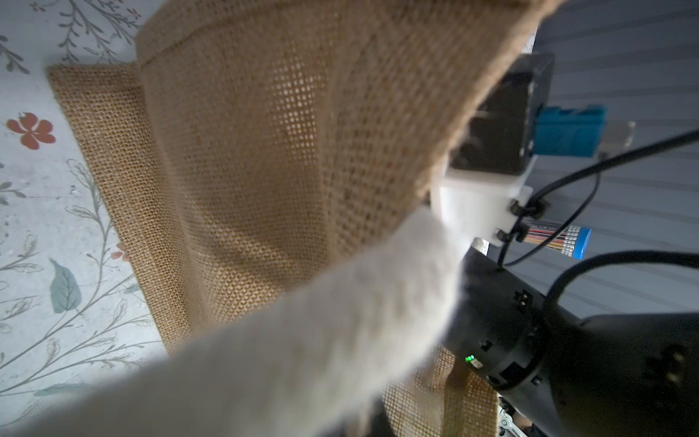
Prompt: Let me know the depth of the surface at (148, 354).
A) 11.7in B) 7.9in
Response: B

Prompt: What's the camera's distance to the surface at (68, 341)?
A) 6.5in B) 14.3in
Response: A

Prompt: Now find how far the surface at (263, 59) is from the surface at (68, 341).
A) 15.2in B) 8.8in C) 5.1in D) 3.0in
Response: B

